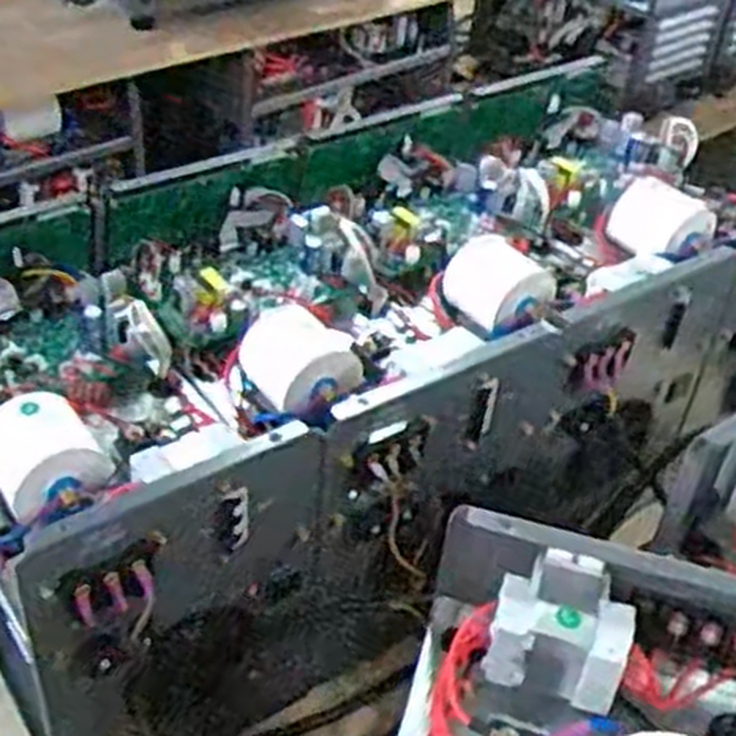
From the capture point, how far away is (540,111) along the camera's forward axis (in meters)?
1.101

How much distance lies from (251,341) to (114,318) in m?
0.112

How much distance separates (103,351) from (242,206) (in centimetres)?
21.5

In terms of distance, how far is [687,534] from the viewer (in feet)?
2.339

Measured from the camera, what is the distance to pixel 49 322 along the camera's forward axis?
2.569ft

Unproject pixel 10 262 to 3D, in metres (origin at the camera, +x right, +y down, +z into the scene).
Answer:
(-0.289, -0.085, 0.776)

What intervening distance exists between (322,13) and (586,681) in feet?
2.996

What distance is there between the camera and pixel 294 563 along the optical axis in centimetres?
69.1

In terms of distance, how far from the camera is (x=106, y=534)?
1.867 feet

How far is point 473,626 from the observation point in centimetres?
59.1

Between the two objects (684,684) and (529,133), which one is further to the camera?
(529,133)

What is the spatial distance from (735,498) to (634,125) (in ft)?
1.790

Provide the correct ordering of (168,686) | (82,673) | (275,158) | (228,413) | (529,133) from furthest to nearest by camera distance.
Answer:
(529,133) → (275,158) → (228,413) → (168,686) → (82,673)

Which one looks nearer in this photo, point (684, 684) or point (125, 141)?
point (684, 684)

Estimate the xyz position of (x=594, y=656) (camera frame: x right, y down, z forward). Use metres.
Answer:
(0.126, 0.161, 0.568)

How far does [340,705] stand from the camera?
813mm

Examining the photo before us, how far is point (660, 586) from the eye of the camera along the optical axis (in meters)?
0.601

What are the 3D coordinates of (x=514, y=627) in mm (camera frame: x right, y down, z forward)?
(83, 148, 574)

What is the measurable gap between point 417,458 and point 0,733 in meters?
0.396

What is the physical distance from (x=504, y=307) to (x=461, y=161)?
0.273 m

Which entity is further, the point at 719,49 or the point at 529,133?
the point at 719,49

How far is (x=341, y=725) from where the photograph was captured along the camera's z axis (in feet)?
2.668

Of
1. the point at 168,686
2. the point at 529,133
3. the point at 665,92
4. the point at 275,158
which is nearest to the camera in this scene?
the point at 168,686
